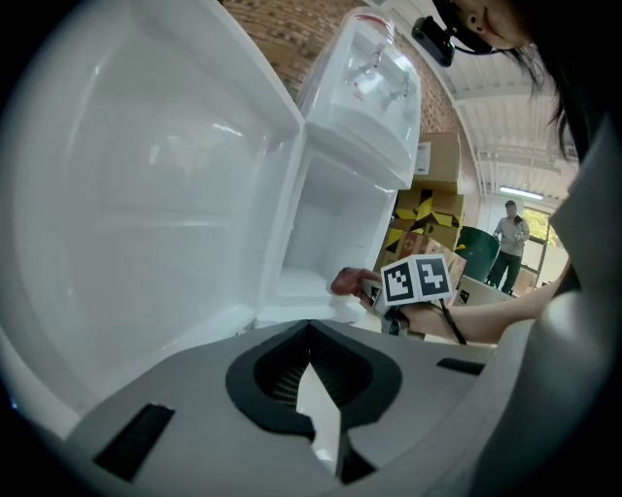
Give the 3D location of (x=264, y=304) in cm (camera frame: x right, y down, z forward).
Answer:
(-9.1, 10.9, 26.7)

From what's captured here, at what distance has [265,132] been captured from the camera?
159 millimetres

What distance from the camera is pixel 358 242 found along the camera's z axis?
1.355 feet

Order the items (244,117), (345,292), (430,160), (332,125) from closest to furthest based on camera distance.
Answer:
(244,117)
(332,125)
(345,292)
(430,160)

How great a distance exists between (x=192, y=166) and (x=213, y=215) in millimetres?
58

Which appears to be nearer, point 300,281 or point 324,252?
point 300,281

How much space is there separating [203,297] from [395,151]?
1.364 ft

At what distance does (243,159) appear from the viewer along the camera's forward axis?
0.154 m

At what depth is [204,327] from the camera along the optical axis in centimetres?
16.5

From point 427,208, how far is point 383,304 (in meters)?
0.556

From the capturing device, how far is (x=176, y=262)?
0.409 feet

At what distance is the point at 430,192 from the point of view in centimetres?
51.4

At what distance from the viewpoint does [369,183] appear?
318mm

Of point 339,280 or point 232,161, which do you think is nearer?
point 232,161

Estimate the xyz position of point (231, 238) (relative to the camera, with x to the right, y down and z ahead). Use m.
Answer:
(-0.105, -0.013, 0.179)

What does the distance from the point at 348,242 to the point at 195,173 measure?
1.335 ft

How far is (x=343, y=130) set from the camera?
20.0 cm
